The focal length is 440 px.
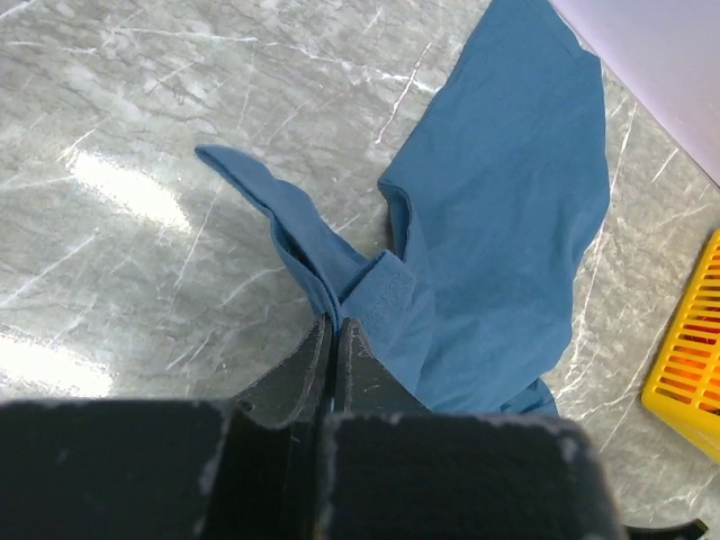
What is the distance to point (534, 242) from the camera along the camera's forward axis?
428 mm

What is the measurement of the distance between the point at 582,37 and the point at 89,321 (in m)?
0.523

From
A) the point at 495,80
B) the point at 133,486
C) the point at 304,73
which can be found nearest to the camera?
the point at 133,486

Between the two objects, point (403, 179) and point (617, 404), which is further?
point (617, 404)

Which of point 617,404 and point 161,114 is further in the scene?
point 617,404

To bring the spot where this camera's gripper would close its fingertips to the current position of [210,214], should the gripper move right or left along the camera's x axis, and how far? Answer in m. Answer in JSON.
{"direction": "left", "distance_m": 0.100}

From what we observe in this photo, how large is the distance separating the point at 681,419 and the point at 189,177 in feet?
1.828

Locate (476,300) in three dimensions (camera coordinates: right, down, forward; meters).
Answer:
(0.105, 0.025, 0.393)

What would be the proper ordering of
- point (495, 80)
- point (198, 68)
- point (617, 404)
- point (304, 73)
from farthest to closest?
point (617, 404), point (495, 80), point (304, 73), point (198, 68)

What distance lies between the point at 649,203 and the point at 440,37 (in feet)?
1.080

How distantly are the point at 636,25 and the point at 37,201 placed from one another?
0.535 m

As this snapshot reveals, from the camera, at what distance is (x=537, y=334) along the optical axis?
1.355ft

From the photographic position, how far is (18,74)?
26.5cm

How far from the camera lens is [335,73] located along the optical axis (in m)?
0.347

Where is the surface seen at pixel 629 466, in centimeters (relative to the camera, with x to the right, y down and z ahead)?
(33.6, 24.0, 54.0)

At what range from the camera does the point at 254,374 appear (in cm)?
33.8

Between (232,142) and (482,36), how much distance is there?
253 millimetres

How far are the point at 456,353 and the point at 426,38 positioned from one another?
27.3cm

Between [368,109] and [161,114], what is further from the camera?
[368,109]

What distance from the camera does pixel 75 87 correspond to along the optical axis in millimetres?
277

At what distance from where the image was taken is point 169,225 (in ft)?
1.003

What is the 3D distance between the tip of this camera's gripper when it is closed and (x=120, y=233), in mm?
215

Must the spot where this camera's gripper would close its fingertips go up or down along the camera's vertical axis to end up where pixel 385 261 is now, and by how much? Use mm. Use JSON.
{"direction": "up", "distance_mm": 23}

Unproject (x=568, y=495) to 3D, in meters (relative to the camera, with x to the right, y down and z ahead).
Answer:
(0.014, 0.015, 0.029)

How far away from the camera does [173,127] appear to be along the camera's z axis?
11.90 inches

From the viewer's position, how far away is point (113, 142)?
0.288 metres

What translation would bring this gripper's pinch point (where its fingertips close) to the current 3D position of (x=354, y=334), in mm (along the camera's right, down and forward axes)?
(5, -1, -27)
